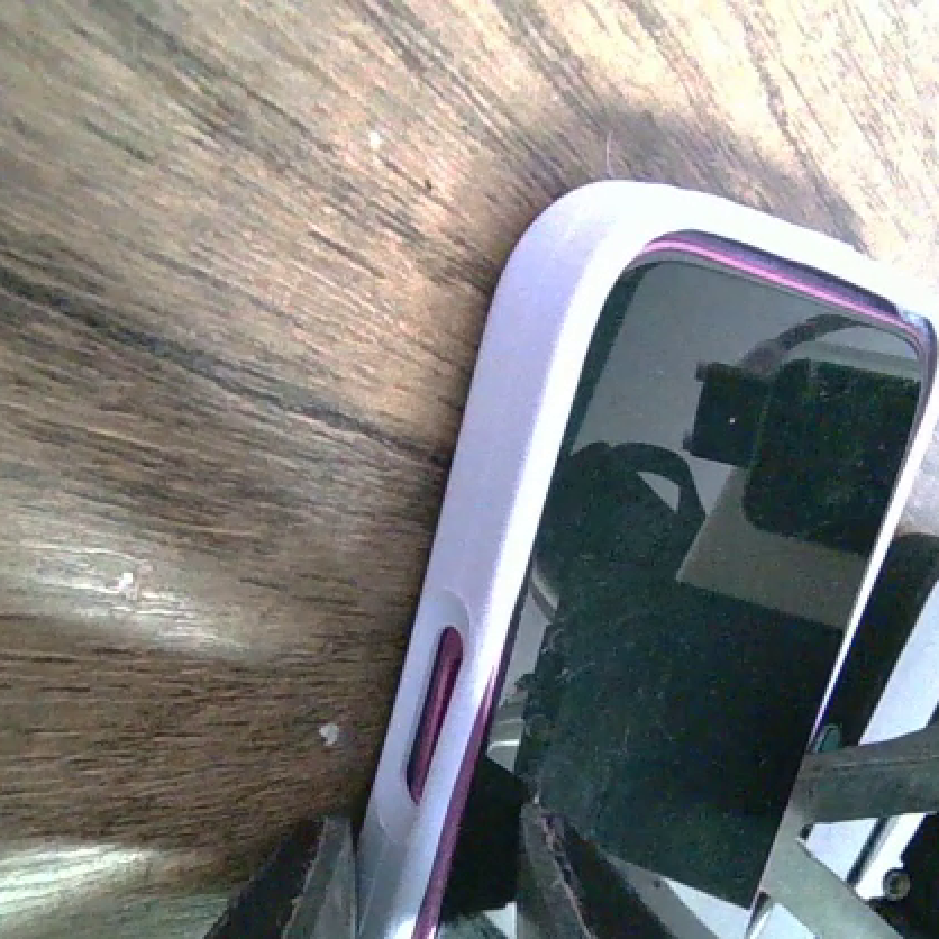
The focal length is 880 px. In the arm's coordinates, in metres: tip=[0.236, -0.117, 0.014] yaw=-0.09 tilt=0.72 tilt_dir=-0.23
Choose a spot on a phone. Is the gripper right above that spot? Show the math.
Phone: at (706, 387)
Going straight down, the gripper lands at: (434, 867)
Offset right in the picture ≈ 0.035 m
Offset up in the picture ≈ 0.046 m
Picture right, in the arm's axes = (cos(yaw), sin(yaw)) = (cos(-0.09), sin(-0.09)) = (0.996, -0.090)
Picture up, in the arm's axes = (-sin(yaw), cos(yaw)) = (0.090, 0.996)
Move = offset right × picture right + offset up × picture up = 0.035 × (0.996, -0.090) + 0.046 × (0.090, 0.996) = (0.039, 0.043) m
Target = tip + move = (0.236, -0.117) + (0.039, 0.043) = (0.275, -0.074) m
Length of the move = √(0.039² + 0.043²) = 0.058 m
Lined up (within 0.02 m)? 0.058 ≥ 0.02, so no
